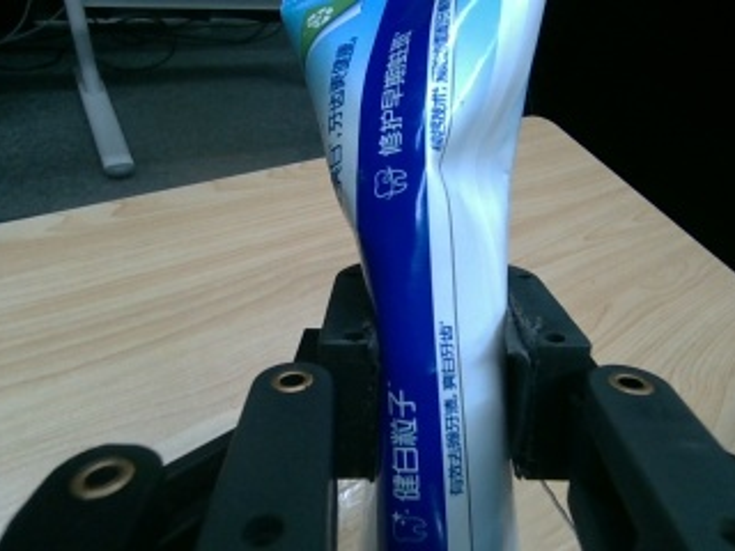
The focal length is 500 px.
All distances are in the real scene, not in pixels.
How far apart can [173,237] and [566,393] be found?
0.322 meters

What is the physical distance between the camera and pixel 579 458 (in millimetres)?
74

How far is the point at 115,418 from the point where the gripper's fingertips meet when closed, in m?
0.220

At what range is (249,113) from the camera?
1.518m

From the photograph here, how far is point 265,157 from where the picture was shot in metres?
1.405

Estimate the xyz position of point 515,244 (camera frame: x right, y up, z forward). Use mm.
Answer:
(124, 26, 415)

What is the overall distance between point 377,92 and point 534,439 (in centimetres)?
6.2

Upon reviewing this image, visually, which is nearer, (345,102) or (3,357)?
(345,102)

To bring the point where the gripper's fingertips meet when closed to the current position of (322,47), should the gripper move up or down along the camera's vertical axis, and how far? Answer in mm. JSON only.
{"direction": "up", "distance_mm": 49}

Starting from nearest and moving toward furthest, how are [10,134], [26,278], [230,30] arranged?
1. [26,278]
2. [10,134]
3. [230,30]

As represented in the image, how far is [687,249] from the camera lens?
458mm

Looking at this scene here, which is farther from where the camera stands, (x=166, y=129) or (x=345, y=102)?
(x=166, y=129)

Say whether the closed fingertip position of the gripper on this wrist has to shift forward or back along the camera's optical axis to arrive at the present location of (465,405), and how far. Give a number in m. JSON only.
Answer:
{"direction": "back", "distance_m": 0.034}

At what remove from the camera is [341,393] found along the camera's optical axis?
0.078m

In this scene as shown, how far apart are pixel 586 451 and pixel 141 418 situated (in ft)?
0.828

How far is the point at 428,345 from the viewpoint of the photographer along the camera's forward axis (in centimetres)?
7.9

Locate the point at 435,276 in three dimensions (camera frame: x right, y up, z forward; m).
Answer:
(0.011, 0.000, 0.080)

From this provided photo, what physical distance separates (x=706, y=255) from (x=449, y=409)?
489mm

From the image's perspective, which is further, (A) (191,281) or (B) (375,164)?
(A) (191,281)

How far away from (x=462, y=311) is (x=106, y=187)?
1322mm

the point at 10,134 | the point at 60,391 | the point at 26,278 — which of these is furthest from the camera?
the point at 10,134

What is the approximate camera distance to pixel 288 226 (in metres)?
0.378

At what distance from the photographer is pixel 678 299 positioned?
1.345 ft

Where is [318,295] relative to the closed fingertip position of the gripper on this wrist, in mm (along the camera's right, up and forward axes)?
(-47, -6, 229)

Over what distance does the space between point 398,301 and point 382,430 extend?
2.1 centimetres

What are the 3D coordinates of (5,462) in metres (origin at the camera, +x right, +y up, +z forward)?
(-0.173, -0.090, 0.242)

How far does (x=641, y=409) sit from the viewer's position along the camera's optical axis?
65mm
